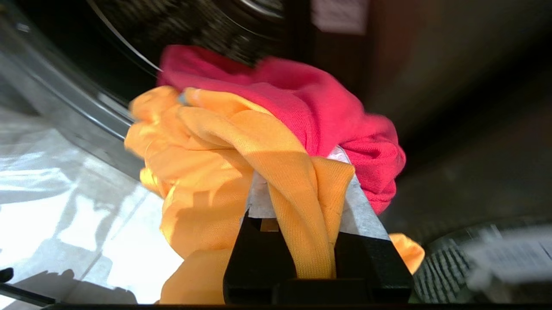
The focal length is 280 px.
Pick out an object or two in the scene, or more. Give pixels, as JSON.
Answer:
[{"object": "red-pink garment", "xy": [310, 99]}, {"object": "orange-yellow garment", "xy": [207, 172]}]

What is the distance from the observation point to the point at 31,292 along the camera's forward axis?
637 millimetres

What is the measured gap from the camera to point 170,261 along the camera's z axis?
0.73m

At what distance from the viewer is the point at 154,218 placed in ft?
2.54
